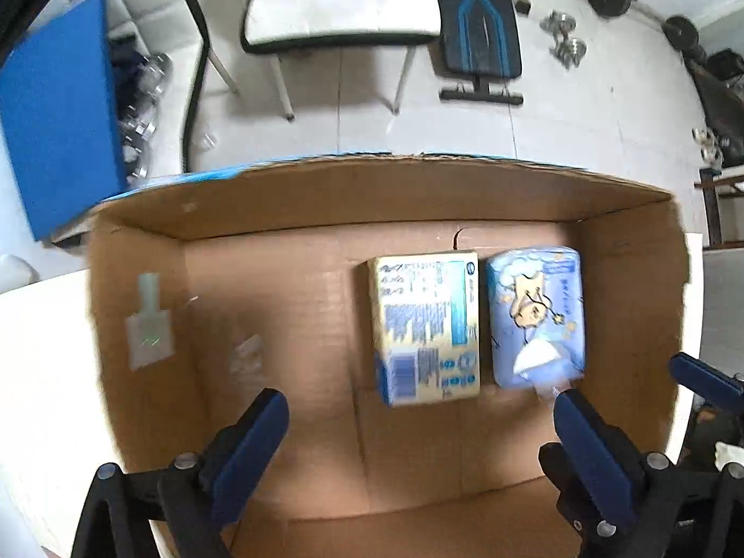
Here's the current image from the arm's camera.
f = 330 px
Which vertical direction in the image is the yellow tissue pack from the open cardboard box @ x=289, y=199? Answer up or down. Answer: down
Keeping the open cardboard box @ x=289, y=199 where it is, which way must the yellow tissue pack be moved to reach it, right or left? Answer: left
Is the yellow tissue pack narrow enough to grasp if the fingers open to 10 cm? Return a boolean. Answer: true
